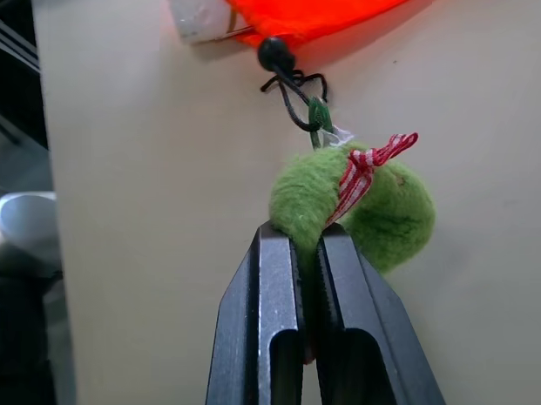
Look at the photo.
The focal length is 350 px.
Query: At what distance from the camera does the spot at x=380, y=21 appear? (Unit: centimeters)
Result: approximately 19.7 centimeters
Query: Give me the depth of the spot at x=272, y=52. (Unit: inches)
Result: approximately 6.7 inches
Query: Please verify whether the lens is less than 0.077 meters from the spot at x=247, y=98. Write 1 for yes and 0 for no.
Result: 0
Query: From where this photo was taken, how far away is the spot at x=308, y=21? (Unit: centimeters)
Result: approximately 18.8 centimeters
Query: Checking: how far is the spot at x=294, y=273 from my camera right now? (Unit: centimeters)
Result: approximately 6.9 centimeters
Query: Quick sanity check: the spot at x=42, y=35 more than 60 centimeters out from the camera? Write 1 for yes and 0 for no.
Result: 0
